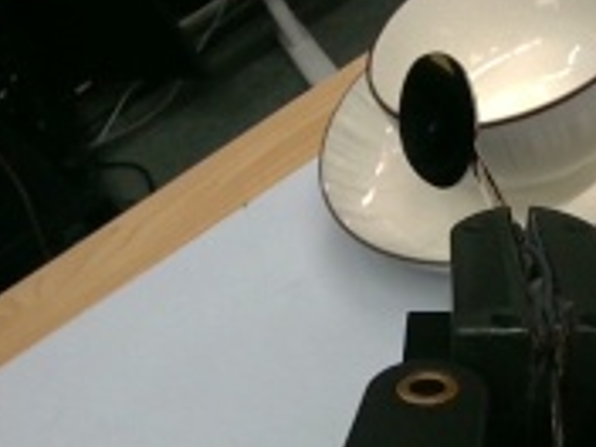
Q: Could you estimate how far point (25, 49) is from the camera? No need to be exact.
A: I'd estimate 6 ft.
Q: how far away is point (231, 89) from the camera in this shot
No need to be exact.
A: Approximately 6 ft.
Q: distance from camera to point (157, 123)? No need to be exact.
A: That's 6 ft.
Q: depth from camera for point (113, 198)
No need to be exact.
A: I'd say 6 ft.
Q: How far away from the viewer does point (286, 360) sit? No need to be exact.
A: It's about 1 ft away.
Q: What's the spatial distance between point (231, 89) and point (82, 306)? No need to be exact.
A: Roughly 5 ft in a straight line.
